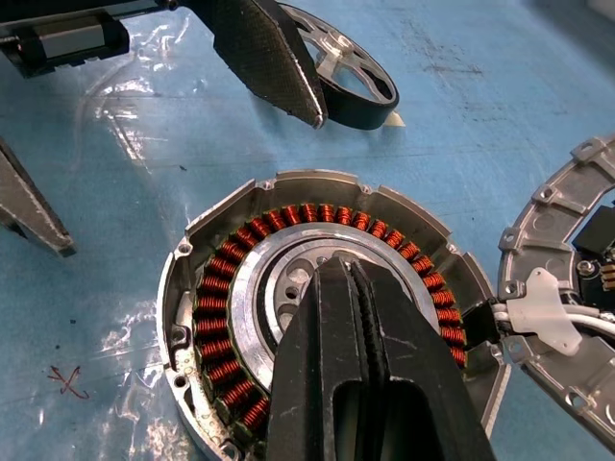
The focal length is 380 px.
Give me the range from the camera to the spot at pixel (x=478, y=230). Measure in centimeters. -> 18.7 cm
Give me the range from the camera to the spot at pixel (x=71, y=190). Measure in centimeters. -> 14.1 cm
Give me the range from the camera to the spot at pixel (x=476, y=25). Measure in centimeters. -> 33.9 cm
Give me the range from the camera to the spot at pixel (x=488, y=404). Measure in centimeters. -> 9.8 cm
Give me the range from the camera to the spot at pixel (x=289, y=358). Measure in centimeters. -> 6.6 cm
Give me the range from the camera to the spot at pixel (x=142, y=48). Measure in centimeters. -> 19.6 cm
